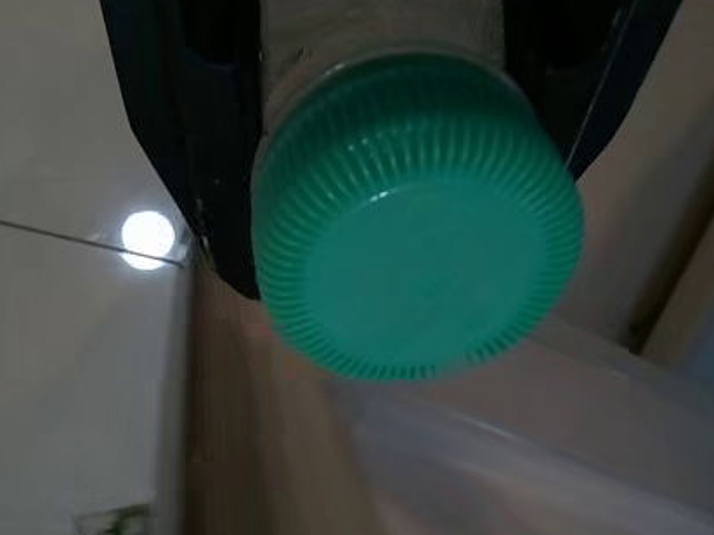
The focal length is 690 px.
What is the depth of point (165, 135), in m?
0.072
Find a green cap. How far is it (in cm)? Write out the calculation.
Pixel: (418, 205)
Endpoints: (253, 216), (581, 216)
Size in pixels = 581 - 253 = 328 px
Physical size ≈ 3.2 cm
Distance from the camera = focal length · physical size / size in pixels = 690 · 3.2 / 328 = 6.7 cm
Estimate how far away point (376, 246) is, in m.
0.064
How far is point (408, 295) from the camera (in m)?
0.069
